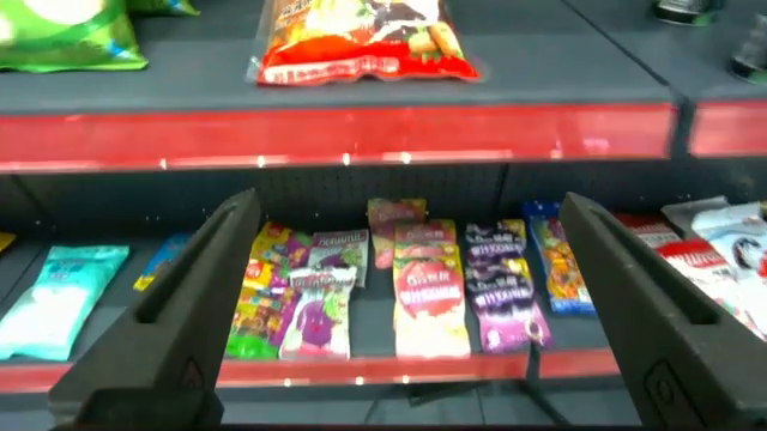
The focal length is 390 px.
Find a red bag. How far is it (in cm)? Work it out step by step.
Pixel: (358, 43)
Opposite edges: (257, 43), (460, 43)
Size in the image = 460 - 257 = 203 px
True size ~ 17.1 cm
Depth = focal length * true size / size in the image = 390 * 17.1 / 203 = 32.9 cm
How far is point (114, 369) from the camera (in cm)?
6.9
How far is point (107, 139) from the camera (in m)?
0.302
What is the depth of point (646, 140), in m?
0.307
